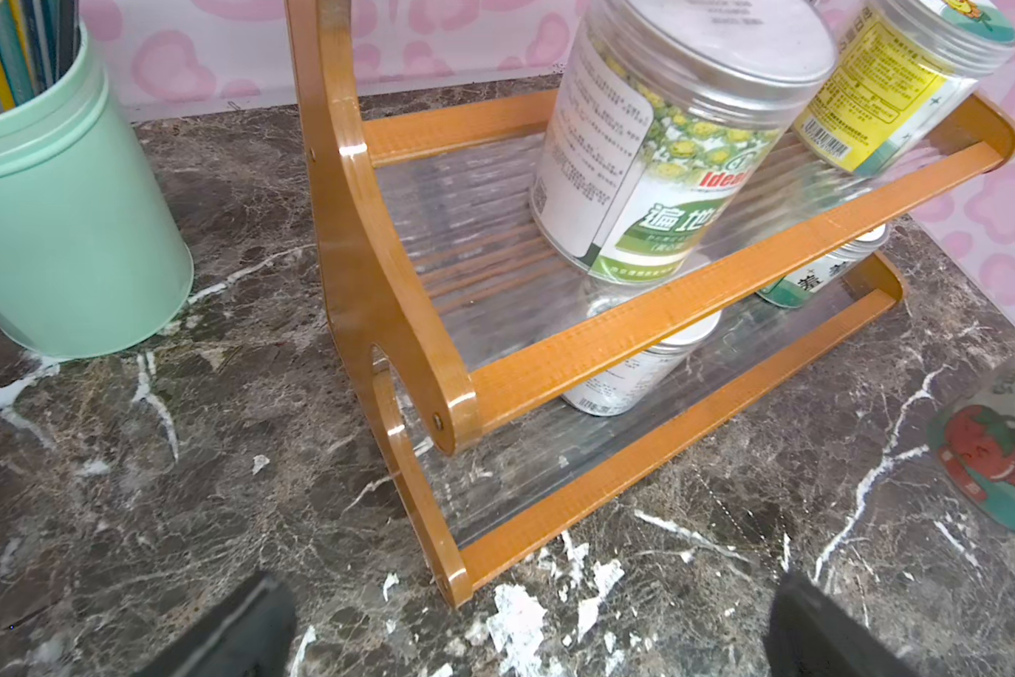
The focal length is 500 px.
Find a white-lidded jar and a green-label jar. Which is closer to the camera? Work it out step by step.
White-lidded jar: at (928, 38), depth ≈ 25.7 cm
Green-label jar: at (702, 53), depth ≈ 14.3 cm
Comparison: 14.3 < 25.7
Closer to the camera: green-label jar
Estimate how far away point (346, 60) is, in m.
0.161
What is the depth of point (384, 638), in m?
0.268
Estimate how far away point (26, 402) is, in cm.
28.0
